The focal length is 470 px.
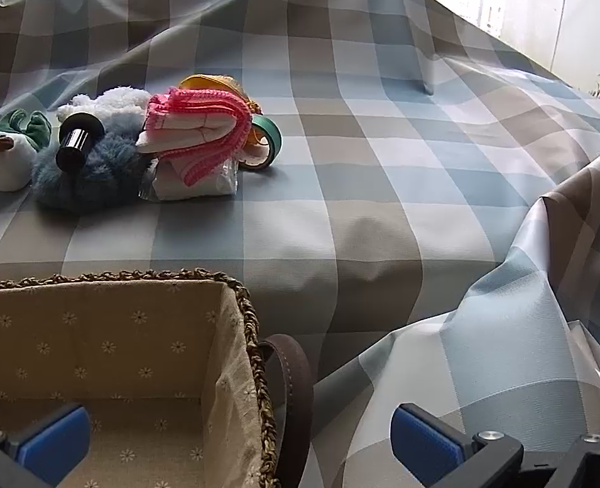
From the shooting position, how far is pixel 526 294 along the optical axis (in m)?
0.21

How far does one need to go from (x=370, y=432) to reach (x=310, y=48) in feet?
1.77

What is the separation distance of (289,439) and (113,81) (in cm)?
51.7

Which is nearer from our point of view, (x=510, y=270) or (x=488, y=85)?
(x=510, y=270)

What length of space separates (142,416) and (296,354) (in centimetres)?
15.0

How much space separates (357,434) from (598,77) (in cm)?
135.7

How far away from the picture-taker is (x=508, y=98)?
1.807 ft

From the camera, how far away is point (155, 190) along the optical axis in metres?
0.34

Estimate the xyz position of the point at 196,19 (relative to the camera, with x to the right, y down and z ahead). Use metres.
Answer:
(-0.130, -0.305, 0.570)

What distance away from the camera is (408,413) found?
125 millimetres

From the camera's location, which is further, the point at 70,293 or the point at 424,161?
the point at 424,161

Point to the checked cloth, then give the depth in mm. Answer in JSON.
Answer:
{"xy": [359, 205], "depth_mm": 360}

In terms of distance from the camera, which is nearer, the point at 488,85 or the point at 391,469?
the point at 391,469

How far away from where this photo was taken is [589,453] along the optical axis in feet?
0.26

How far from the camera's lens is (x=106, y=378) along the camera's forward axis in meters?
0.29

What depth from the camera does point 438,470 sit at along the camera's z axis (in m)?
0.10

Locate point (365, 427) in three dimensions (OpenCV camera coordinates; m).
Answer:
(0.033, 0.087, 0.214)

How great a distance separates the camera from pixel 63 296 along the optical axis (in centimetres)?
25.9
